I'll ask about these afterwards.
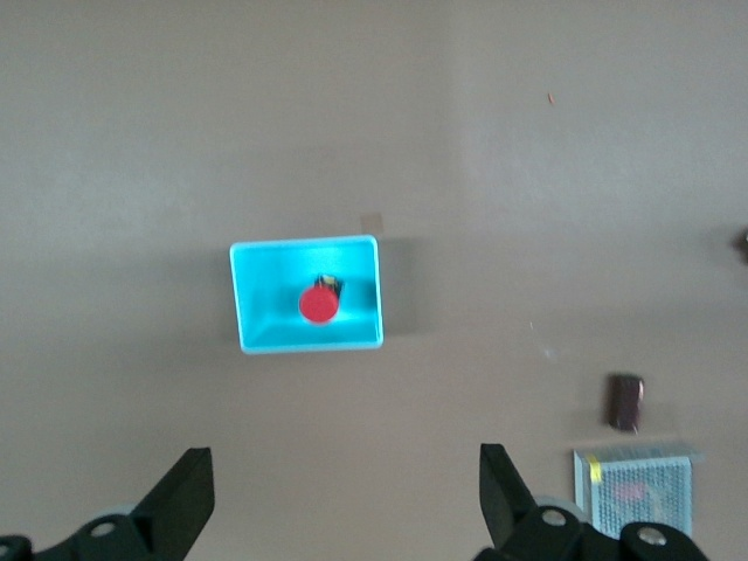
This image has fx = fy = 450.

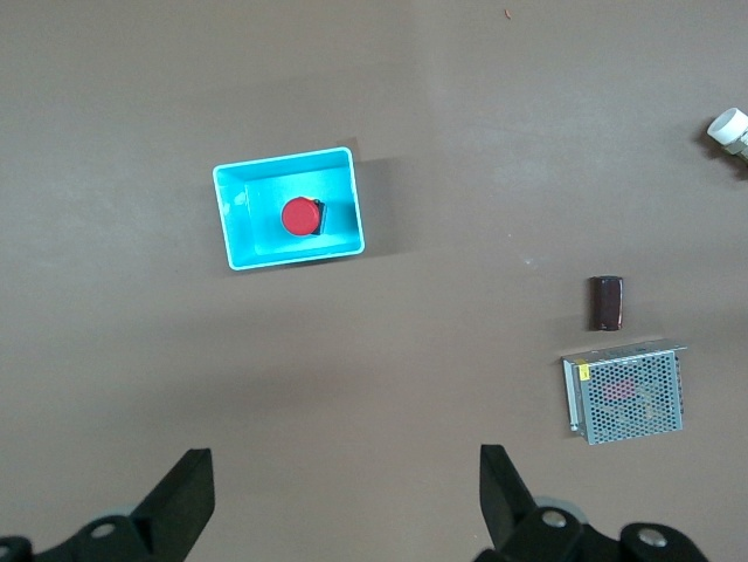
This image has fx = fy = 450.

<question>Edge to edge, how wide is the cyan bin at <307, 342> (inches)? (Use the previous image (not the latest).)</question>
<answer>6.2</answer>
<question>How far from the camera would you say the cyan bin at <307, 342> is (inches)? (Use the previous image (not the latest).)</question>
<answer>18.4</answer>
